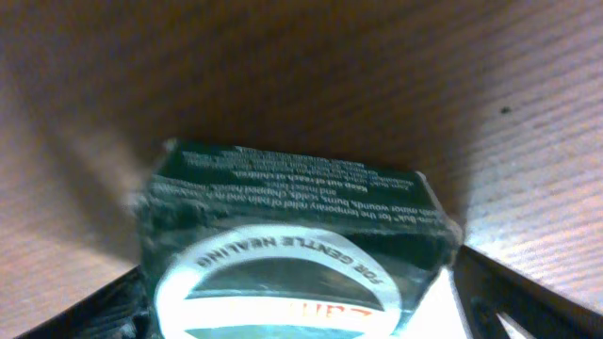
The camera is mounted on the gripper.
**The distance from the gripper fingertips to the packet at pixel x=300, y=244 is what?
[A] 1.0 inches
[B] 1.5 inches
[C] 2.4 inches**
[B]

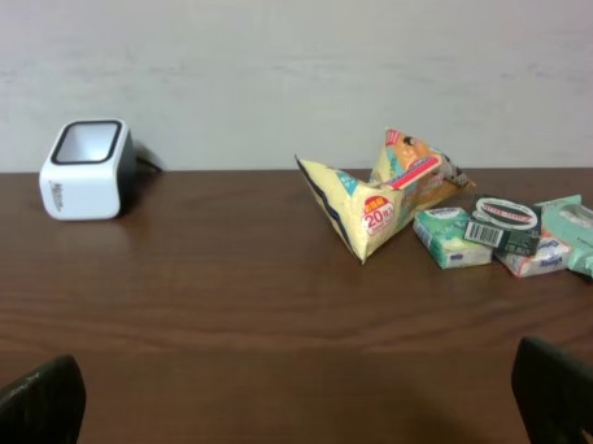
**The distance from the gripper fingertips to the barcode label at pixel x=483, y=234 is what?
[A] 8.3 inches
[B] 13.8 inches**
[B]

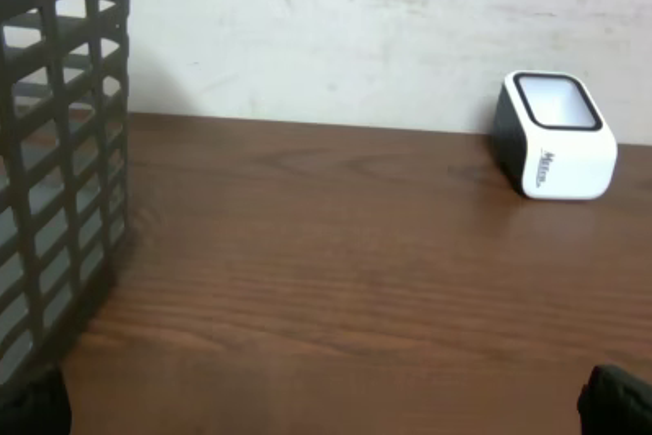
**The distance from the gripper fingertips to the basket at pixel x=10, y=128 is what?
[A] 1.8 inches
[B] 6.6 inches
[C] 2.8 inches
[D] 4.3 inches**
[B]

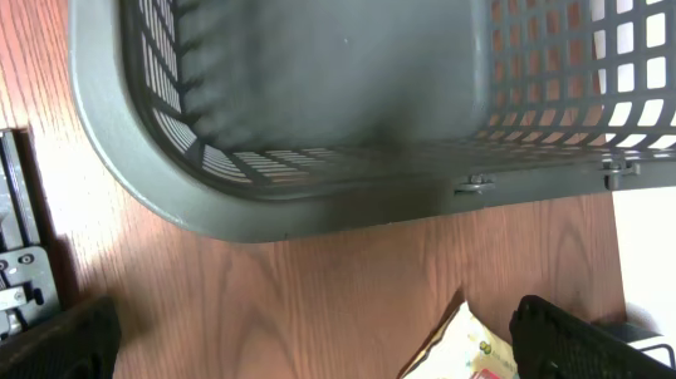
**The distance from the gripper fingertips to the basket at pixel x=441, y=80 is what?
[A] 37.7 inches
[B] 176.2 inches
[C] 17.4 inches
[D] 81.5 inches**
[C]

